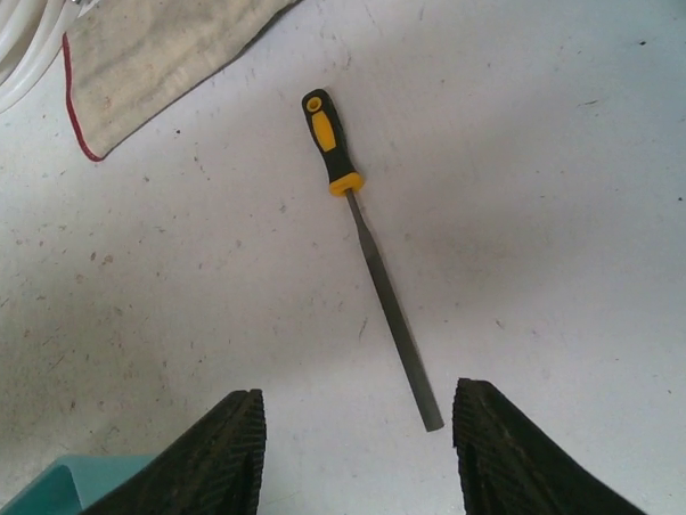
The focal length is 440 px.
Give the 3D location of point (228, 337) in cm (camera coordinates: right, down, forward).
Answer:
(-5.9, 4.1, 22.8)

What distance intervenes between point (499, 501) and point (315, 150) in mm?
196

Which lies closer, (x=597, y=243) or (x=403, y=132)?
(x=597, y=243)

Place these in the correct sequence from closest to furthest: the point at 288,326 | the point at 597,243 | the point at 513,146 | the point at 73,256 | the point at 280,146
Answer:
the point at 597,243 → the point at 513,146 → the point at 288,326 → the point at 280,146 → the point at 73,256

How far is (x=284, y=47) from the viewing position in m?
0.262

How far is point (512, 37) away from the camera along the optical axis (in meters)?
0.209

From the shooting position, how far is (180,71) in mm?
267

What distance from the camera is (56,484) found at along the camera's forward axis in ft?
0.556

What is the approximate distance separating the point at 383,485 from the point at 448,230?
112 mm

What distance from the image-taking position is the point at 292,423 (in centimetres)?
20.4

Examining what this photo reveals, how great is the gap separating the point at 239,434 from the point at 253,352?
0.145 metres

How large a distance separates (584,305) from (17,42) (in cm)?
41.7

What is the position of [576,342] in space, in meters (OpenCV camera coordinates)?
(0.090, 0.033, 0.169)

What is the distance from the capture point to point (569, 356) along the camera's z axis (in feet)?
0.553

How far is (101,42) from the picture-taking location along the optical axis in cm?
31.0

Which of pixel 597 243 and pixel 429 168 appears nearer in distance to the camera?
pixel 597 243

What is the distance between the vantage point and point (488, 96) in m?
0.206

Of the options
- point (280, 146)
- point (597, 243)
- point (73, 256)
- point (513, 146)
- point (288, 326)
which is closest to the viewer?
point (597, 243)

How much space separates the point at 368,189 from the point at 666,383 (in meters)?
0.143

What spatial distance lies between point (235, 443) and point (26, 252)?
0.307m

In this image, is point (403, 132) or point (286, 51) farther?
point (286, 51)

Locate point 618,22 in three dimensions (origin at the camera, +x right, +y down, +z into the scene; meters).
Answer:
(0.122, -0.104, 0.192)

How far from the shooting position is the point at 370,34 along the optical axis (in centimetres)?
24.0
